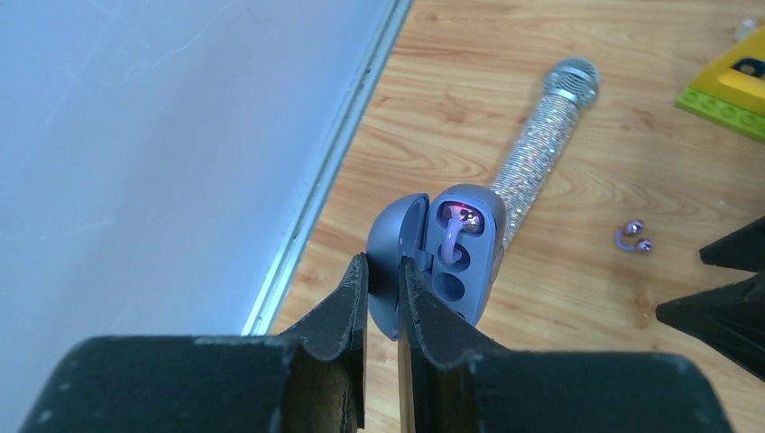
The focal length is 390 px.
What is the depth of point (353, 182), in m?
0.442
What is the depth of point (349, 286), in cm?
11.0
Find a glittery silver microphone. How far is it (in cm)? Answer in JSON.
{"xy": [572, 81], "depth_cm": 35.3}
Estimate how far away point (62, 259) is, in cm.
27.6
